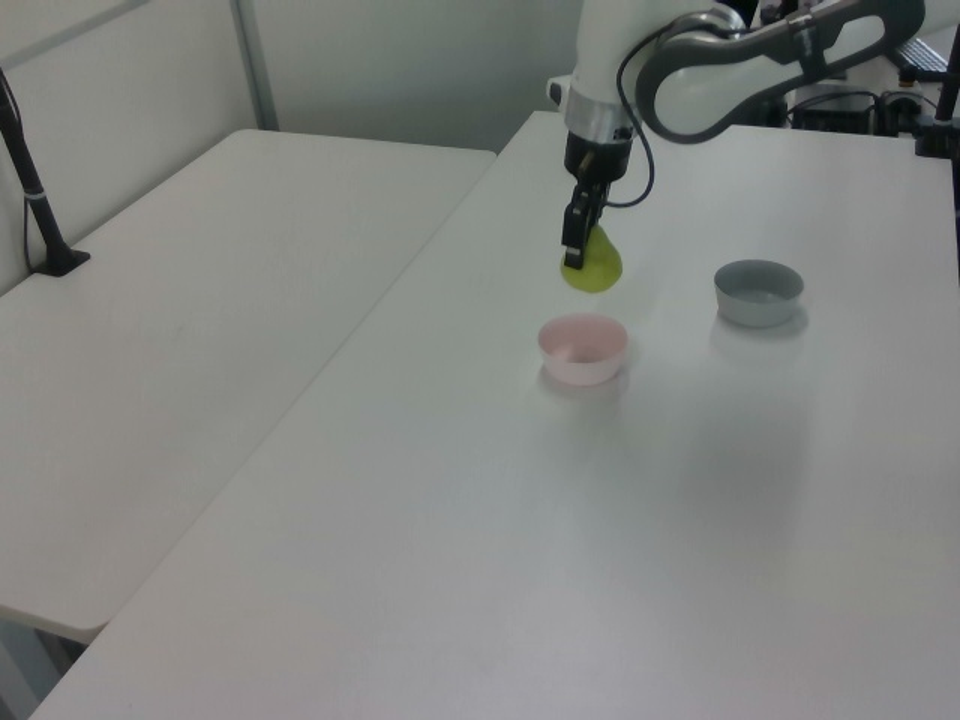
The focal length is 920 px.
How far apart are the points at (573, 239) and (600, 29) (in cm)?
24.9
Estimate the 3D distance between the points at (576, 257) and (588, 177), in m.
0.108
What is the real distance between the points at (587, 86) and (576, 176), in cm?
11.0
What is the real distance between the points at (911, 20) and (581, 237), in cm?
40.1
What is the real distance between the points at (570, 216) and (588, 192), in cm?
3.6
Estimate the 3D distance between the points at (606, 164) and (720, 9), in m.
0.196
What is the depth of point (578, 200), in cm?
105.4
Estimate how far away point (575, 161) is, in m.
1.037
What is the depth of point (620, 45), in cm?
92.7
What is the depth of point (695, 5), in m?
0.914
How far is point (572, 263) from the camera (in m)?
1.119
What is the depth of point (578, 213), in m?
1.041
